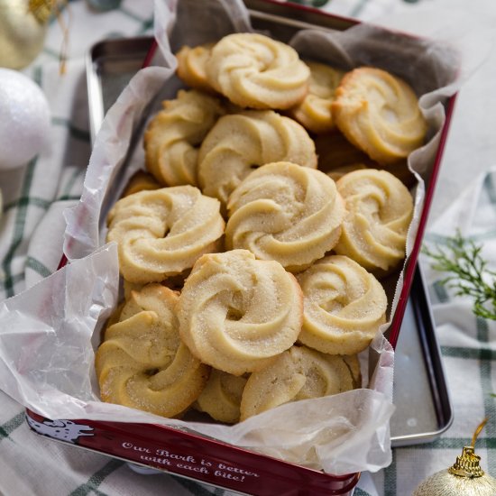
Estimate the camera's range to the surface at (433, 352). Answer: Estimated at 58.5 cm.
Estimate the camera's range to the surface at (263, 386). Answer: Estimated at 50.1 cm.
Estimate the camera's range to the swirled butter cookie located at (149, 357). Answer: Estimated at 51.1 cm.
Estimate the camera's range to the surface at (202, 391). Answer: Estimated at 52.0 cm.
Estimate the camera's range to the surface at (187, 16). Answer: Estimated at 62.2 cm.
